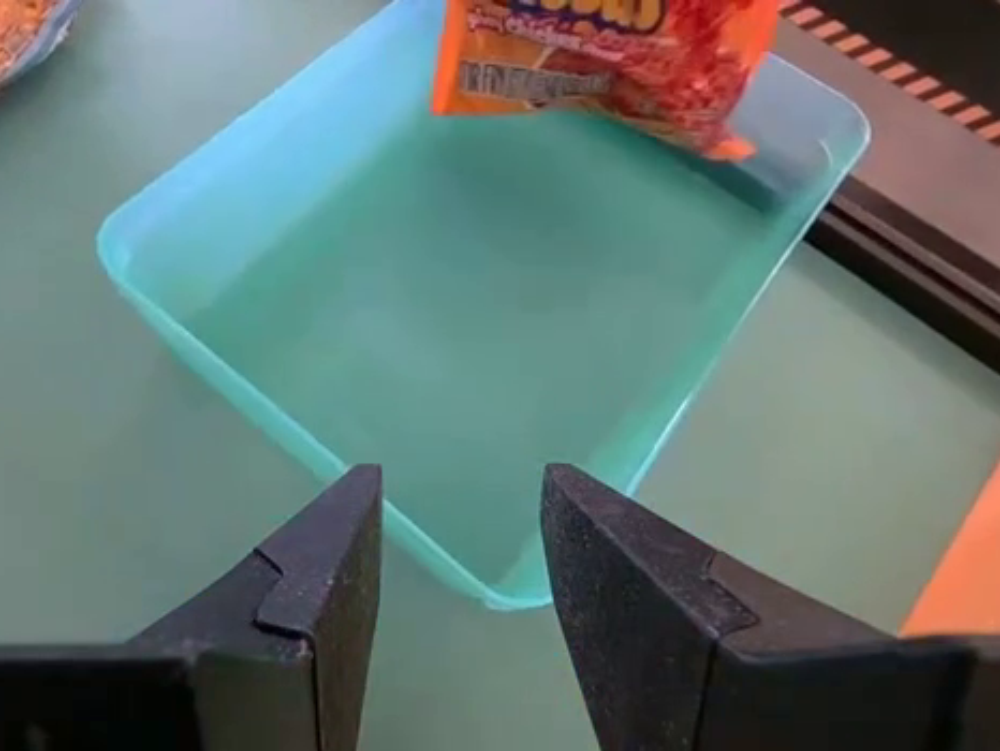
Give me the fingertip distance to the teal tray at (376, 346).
185 mm.
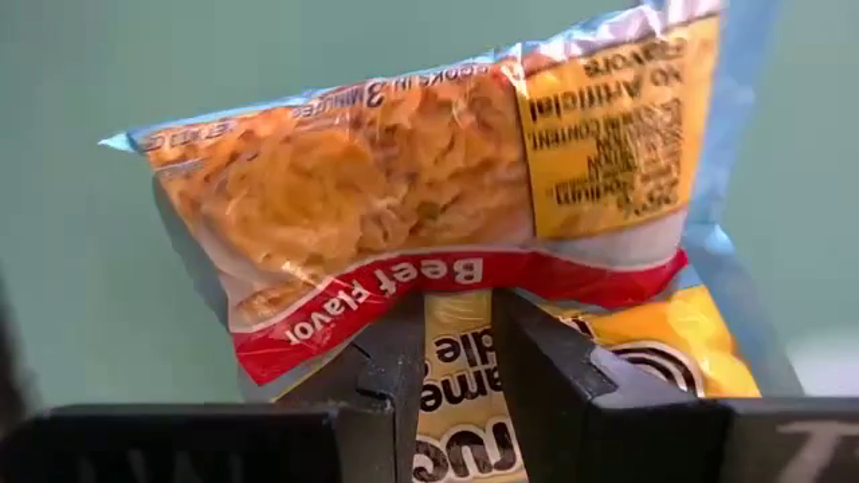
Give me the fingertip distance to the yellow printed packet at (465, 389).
18 mm.
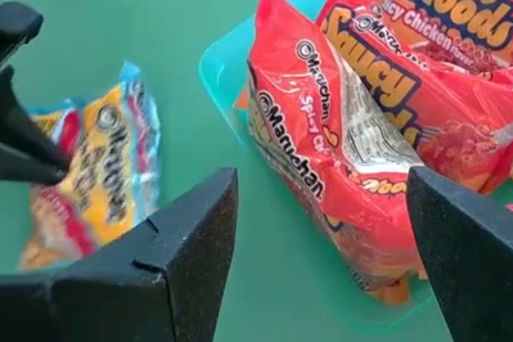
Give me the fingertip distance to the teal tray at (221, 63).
172 mm.
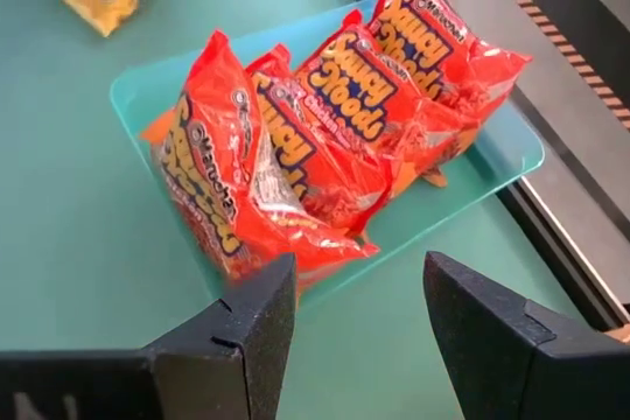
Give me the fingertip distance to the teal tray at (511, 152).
246 mm.
